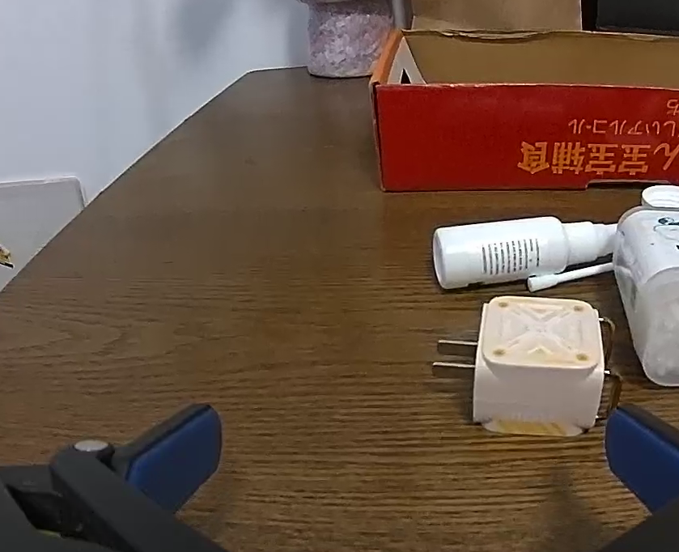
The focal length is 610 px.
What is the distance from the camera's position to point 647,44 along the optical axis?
0.50 m

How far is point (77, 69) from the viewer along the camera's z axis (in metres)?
0.86

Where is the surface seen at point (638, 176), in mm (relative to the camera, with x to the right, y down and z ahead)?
(193, -64, 354)

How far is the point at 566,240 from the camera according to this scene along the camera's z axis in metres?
0.27

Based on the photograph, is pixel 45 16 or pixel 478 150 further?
pixel 45 16

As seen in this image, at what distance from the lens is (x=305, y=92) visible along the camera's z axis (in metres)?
0.64

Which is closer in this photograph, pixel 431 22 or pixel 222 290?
pixel 222 290

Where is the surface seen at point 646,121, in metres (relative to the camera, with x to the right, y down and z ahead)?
(0.189, -0.096, 0.332)

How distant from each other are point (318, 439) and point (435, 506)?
51 mm

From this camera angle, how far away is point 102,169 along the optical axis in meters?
0.95

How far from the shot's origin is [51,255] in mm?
367

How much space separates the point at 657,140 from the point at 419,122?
153 millimetres

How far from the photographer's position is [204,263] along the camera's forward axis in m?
0.33

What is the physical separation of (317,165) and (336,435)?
0.27 metres

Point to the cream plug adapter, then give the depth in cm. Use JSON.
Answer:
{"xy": [537, 368], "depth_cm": 18.5}

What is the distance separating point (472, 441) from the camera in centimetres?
20.3

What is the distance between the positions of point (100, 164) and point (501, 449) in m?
0.91

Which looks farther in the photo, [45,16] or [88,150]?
[88,150]
